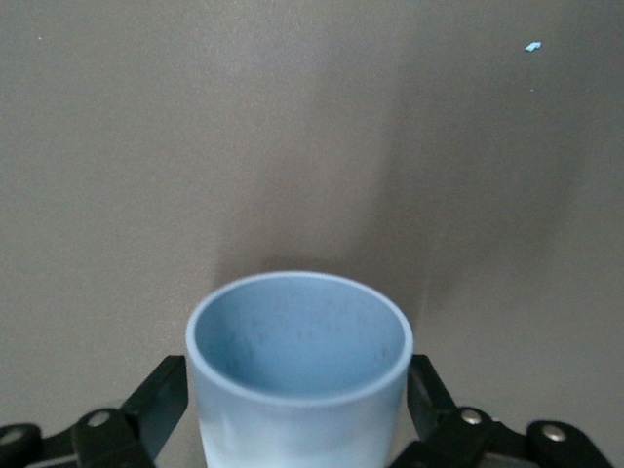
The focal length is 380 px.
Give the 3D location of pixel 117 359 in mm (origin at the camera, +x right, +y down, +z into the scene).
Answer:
(-98, 61, 185)

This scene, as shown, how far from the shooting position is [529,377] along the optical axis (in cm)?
18.8

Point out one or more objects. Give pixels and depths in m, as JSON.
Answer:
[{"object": "cup", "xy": [292, 430], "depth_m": 0.114}]

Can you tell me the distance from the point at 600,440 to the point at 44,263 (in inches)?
11.46

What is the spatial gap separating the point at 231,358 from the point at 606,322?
184 mm

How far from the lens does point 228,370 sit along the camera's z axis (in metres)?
0.161

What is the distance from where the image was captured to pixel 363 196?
0.603 feet

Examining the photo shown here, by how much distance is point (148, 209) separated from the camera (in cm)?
18.3

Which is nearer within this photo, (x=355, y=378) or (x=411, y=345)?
(x=411, y=345)

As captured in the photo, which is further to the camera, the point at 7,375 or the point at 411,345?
the point at 7,375

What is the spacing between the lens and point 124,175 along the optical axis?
182mm

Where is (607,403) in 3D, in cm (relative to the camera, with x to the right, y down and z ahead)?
(14.8, 8.5, 18.9)

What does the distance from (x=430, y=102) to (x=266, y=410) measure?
154 mm

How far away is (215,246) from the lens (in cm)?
18.4

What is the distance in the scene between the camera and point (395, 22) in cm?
18.1

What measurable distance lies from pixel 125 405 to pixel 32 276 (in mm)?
109

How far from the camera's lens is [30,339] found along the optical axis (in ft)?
0.604
